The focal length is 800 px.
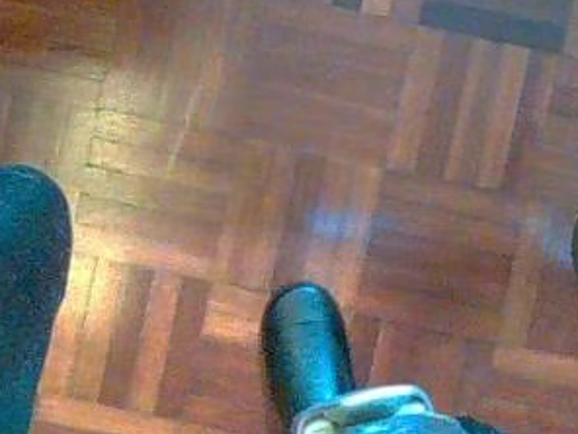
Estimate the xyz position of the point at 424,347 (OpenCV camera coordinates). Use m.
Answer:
(0.117, 0.113, 0.695)

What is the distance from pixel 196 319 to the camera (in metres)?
0.69

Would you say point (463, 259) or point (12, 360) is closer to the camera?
point (12, 360)

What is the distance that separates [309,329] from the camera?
639mm

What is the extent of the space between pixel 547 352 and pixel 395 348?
133mm

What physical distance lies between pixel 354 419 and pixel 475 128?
1.120 ft

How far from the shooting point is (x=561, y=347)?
698 millimetres

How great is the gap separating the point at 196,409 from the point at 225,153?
0.22 metres

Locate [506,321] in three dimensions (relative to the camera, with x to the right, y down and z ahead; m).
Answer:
(0.188, 0.091, 0.696)

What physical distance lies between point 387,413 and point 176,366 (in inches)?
12.16

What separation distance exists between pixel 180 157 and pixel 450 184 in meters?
0.23

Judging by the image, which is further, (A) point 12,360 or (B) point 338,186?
(B) point 338,186

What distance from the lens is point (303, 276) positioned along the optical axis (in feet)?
2.25

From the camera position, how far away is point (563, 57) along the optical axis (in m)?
0.69

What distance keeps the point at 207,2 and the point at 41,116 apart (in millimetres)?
175

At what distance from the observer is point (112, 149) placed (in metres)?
0.68

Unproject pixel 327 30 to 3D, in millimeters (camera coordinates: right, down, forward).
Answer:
(32, -162, 678)

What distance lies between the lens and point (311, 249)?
68.6 cm

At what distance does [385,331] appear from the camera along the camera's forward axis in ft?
2.27

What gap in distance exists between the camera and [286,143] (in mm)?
682
